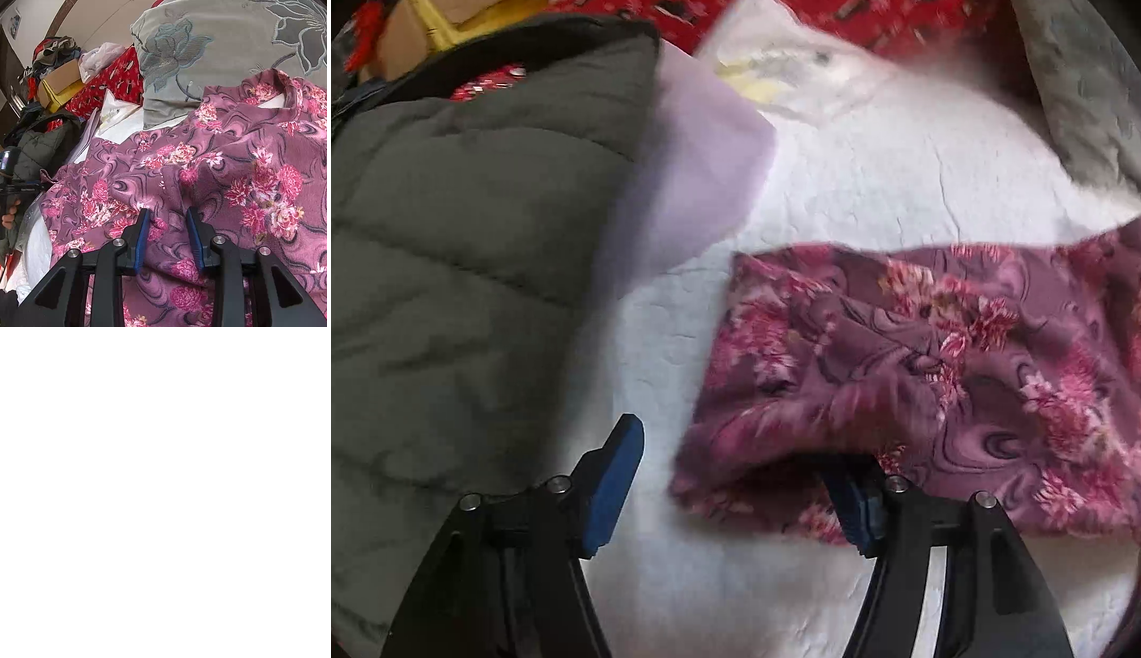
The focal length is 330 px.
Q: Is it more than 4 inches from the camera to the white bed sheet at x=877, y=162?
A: Yes.
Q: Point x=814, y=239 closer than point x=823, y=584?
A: No.
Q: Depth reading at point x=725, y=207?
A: Approximately 6.6 inches.
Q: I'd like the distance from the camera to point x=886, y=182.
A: Approximately 6.0 inches.
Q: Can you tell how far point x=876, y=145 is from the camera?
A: Approximately 6.4 inches.
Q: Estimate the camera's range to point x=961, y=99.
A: Approximately 6.6 inches.
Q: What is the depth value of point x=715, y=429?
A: Approximately 4.6 inches.
